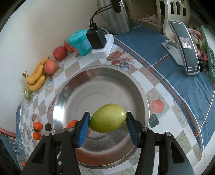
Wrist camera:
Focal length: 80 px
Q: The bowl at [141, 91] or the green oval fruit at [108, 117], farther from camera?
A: the bowl
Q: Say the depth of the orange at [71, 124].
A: 15.7cm
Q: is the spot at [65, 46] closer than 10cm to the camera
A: nope
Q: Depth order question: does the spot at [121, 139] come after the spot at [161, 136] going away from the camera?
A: yep
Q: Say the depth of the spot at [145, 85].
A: 17.3cm
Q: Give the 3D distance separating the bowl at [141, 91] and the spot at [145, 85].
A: 4.6cm
